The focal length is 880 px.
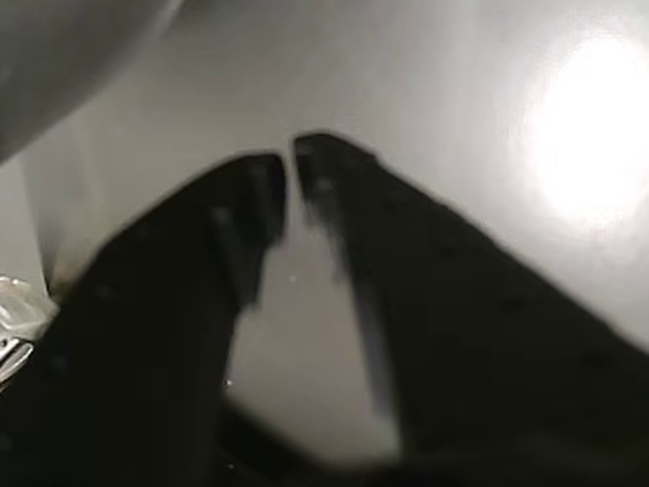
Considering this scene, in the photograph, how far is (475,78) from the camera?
15.4 cm

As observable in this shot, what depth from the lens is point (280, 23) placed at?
0.176 meters

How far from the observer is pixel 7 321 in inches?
11.36

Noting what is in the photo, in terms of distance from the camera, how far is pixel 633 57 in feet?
0.432

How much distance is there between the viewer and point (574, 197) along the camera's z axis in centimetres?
15.6

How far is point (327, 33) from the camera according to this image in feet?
0.555

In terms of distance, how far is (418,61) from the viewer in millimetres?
160

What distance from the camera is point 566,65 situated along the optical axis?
14.1cm
